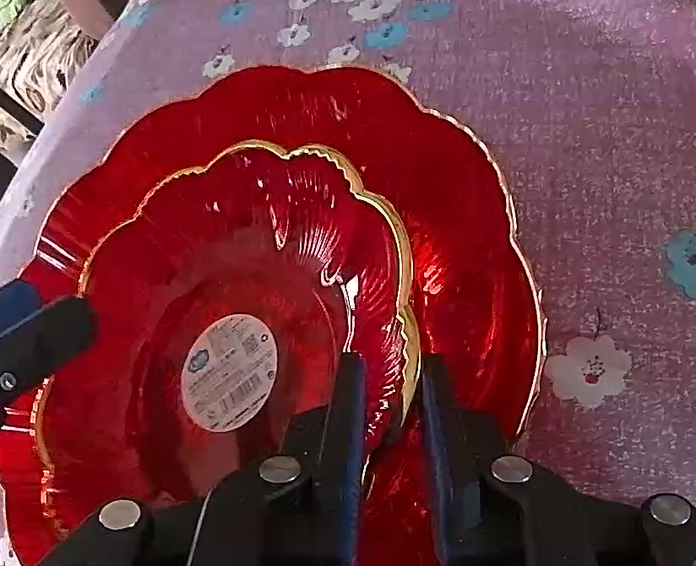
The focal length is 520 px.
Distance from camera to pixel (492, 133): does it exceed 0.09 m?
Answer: Yes.
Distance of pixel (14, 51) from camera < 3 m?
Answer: Yes.
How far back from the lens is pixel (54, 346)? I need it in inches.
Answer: Roughly 5.7 in from the viewpoint.
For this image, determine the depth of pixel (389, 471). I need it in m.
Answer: That's 0.114 m.
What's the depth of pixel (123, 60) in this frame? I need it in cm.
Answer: Around 31.7 cm.
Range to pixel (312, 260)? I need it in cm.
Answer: About 18.1 cm.
